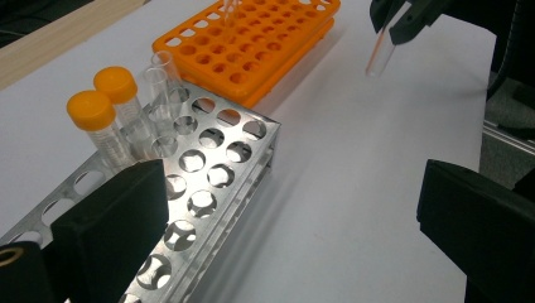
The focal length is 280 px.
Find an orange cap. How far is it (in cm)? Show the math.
Location: (114, 82)
Endpoints: (101, 69), (130, 98)
Span in pixels = √((130 − 101)² + (98 − 69)²) = 41 px
Real span ≈ 2.2 cm
Distance from the camera = focal length × real span ÷ span in pixels = 280 × 2.2 ÷ 41 = 15.0 cm
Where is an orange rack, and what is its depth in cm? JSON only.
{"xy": [235, 59], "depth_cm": 30.4}
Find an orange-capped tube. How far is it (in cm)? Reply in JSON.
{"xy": [90, 109], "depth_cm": 14.3}
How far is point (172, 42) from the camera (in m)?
0.34
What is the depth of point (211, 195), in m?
0.18
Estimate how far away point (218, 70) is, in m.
0.29
